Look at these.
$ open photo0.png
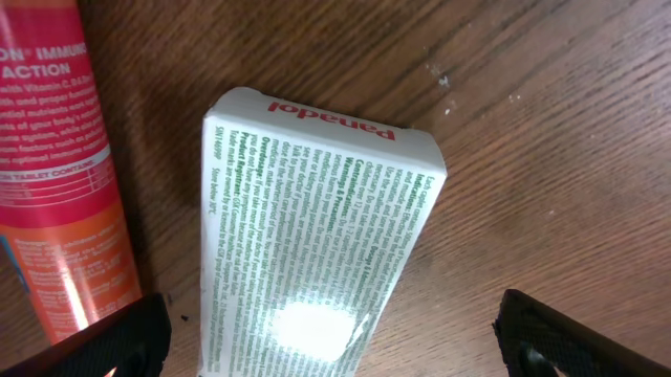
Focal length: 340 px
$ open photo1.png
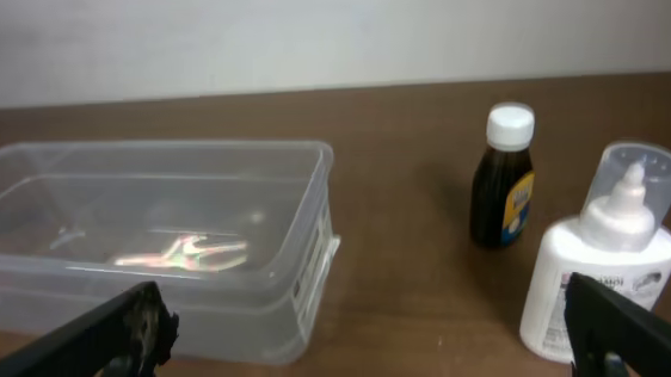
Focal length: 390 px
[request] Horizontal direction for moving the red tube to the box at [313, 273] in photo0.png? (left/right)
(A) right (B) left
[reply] (A) right
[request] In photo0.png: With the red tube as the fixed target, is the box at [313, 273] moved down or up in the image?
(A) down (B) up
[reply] (B) up
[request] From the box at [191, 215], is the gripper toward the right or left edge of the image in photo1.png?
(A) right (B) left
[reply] (A) right
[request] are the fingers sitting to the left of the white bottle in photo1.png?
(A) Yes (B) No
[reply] (A) Yes
